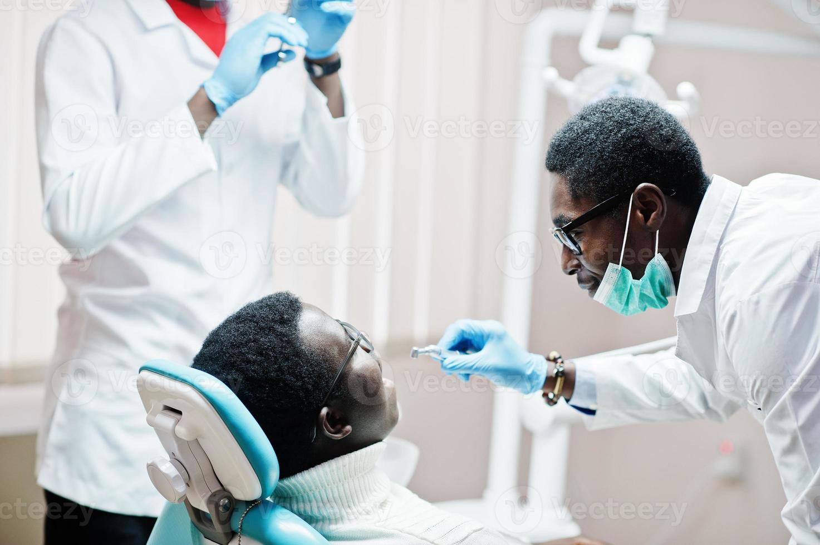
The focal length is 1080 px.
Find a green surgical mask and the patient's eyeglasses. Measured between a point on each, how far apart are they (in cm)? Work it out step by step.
Green surgical mask: at (634, 289), depth ≈ 126.7 cm
Patient's eyeglasses: at (356, 344), depth ≈ 113.7 cm
Offset across the image ≈ 32.5 cm
Depth offset = 126.7 - 113.7 = 13.0 cm
Straight-line distance = sqrt(offset across the image^2 + depth offset^2) = sqrt(32.5^2 + 13.0^2) = 35.0 cm
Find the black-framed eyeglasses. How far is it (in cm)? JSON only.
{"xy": [590, 216], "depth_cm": 120.9}
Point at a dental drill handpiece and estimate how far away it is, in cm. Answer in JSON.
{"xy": [433, 352], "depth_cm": 135.1}
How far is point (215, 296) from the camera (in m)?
1.45
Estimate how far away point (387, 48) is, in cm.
183.4
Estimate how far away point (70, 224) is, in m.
1.32
